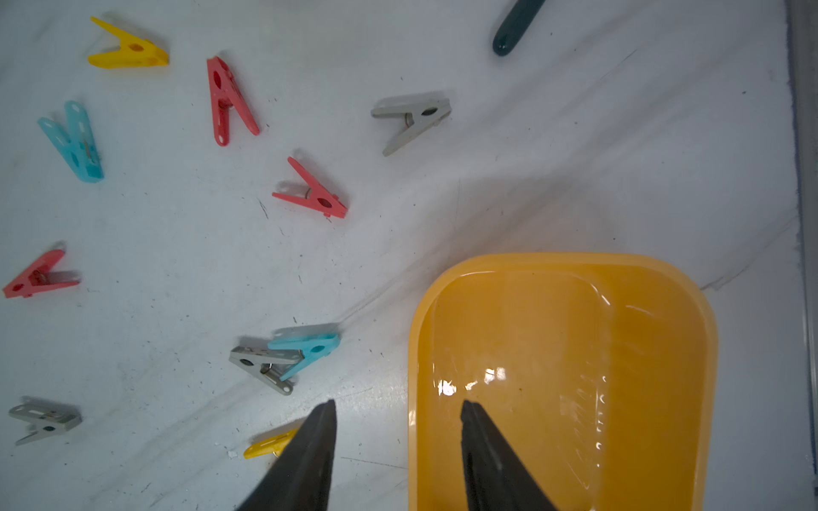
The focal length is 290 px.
Prompt: Where would you grab the red clothespin at 226,96, its right or left side, to pull it in toward the middle of the image?
Response: right

Prompt: Which way do you tap the grey clothespin at 424,112, left or right in this view, to open the gap between it and the red clothespin at 226,96?
Response: right

